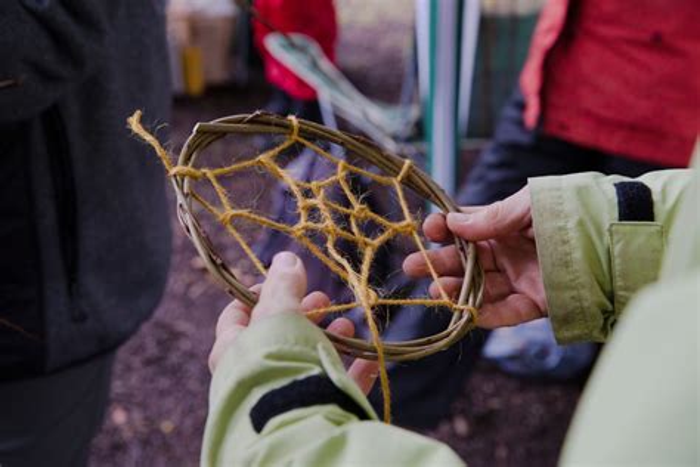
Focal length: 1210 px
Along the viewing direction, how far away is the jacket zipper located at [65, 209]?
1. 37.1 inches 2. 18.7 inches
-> 1
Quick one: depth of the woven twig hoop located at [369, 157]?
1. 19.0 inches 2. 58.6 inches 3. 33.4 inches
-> 3
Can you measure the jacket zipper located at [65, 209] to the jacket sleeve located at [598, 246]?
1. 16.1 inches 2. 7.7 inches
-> 1
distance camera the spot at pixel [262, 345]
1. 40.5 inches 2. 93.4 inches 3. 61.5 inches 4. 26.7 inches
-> 4
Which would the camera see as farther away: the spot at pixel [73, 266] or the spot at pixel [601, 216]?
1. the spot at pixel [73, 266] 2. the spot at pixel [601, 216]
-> 1
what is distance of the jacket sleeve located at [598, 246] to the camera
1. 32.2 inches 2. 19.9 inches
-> 1
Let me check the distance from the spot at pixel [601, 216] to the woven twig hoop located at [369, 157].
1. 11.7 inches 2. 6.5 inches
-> 2
